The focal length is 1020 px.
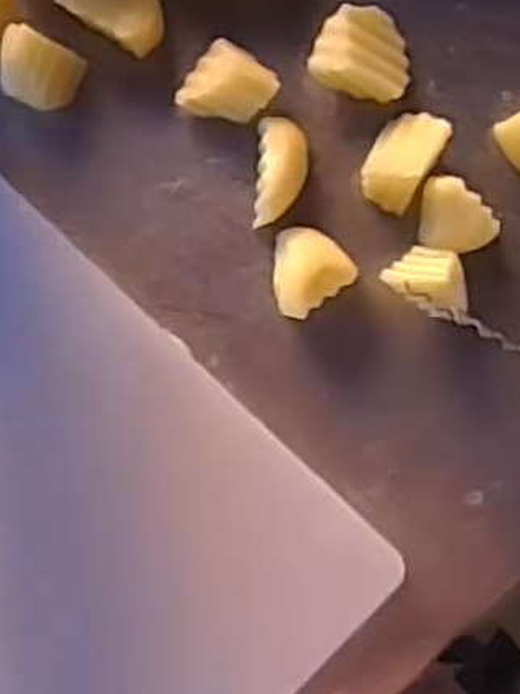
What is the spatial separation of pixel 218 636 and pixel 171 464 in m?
0.07

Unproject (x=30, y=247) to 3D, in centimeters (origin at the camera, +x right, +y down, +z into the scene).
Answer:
(-9.2, -4.0, 40.3)

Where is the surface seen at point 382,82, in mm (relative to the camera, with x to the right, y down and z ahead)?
(48, -105, 403)

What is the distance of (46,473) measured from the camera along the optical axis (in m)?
0.41

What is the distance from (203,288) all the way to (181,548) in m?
0.11

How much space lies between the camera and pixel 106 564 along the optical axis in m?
0.41

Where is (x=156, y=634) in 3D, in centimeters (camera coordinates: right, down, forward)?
(-4.2, 11.6, 41.1)

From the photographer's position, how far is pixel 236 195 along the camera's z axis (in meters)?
0.42

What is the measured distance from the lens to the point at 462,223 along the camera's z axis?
39.5cm

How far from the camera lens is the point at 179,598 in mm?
411

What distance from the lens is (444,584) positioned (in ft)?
1.39

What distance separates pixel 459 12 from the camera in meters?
0.42

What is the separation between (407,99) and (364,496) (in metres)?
0.16

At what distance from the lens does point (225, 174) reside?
0.42m

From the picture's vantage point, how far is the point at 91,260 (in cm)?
41.3

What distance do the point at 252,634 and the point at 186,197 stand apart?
0.18 metres

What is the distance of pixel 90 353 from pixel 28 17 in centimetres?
14.1

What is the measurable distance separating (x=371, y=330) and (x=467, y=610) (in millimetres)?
121
